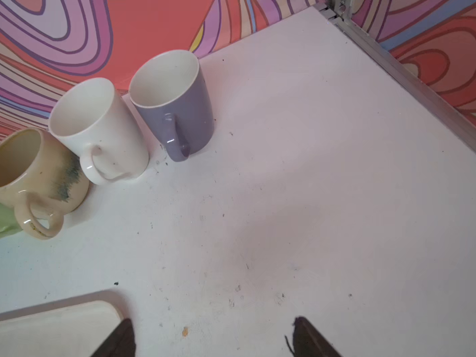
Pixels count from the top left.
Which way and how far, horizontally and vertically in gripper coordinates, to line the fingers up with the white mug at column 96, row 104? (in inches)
5.3 inches left, then 2.5 inches up.
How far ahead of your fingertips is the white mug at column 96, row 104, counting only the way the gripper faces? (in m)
About 0.234 meters.
